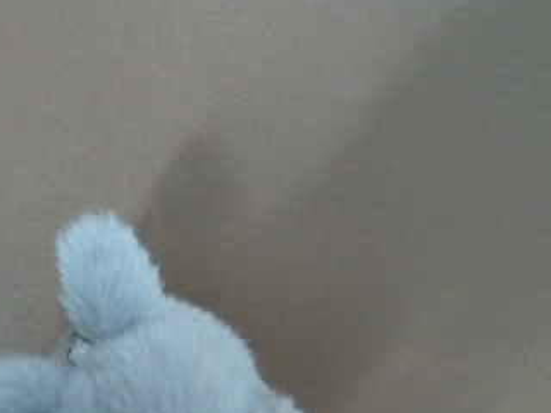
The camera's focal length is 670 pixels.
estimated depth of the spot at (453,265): 8 inches
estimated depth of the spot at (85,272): 6 inches
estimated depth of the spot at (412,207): 7 inches
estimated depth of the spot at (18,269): 7 inches
